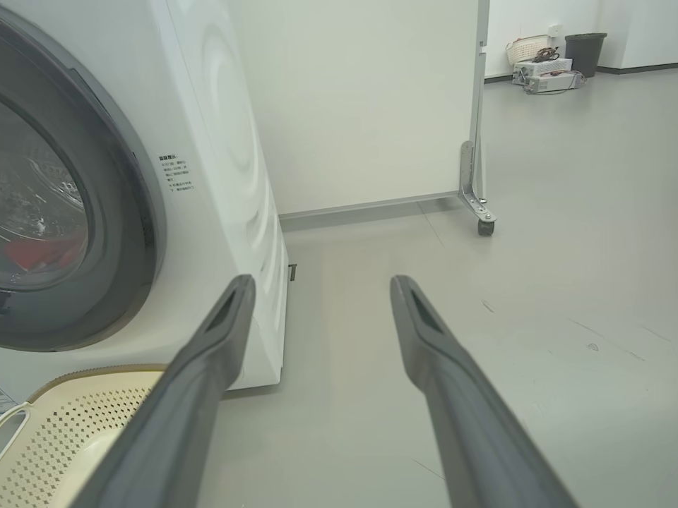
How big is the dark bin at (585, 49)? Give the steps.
True span ≈ 28.2 cm
Edge pixels: (585, 34), (585, 77)
Span in the image = 77 − 34 = 43 px
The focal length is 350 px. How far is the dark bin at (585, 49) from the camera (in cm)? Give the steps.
Depth = focal length × true span / span in the image = 350 × 28.2 / 43 = 229.5 cm
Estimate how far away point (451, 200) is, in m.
1.296
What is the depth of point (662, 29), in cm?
226.5
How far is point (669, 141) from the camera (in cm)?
142.8
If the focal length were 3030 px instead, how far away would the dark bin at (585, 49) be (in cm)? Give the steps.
Depth = focal length × true span / span in the image = 3030 × 28.2 / 43 = 1987.1 cm
